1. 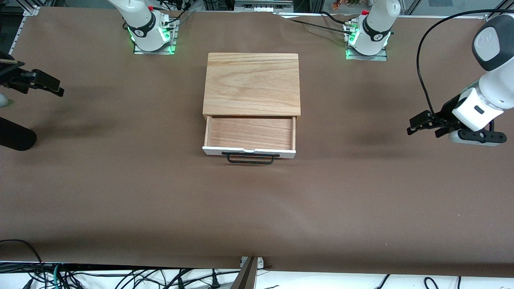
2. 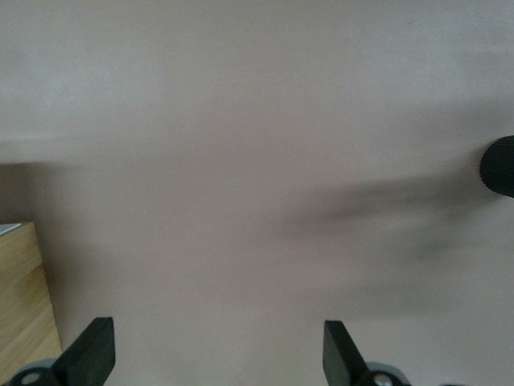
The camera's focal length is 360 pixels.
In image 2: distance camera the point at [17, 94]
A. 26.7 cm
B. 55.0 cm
B
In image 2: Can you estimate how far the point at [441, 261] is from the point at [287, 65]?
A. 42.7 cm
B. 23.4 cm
A
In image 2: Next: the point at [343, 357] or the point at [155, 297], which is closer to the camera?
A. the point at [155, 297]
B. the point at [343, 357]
B
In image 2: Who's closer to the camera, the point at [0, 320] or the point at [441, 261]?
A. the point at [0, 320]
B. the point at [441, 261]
A
